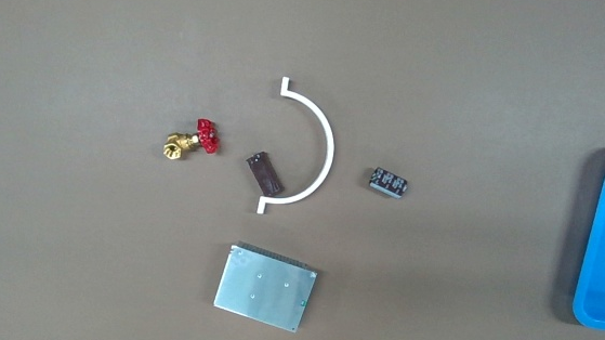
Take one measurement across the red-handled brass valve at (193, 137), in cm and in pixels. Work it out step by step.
Actual size ≈ 7.4 cm
Edge pixels: (166, 142), (217, 134)
Size in pixels = √((217 - 166)² + (142 - 134)²) = 52 px
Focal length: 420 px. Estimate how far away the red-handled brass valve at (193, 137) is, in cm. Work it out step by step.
Depth = focal length × actual size / size in pixels = 420 × 7.4 / 52 = 59.8 cm
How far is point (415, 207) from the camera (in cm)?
62.4
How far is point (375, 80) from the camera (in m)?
0.60
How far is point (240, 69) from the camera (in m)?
0.61
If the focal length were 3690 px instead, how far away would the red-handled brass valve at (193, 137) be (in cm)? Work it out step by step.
Depth = focal length × actual size / size in pixels = 3690 × 7.4 / 52 = 525.1 cm
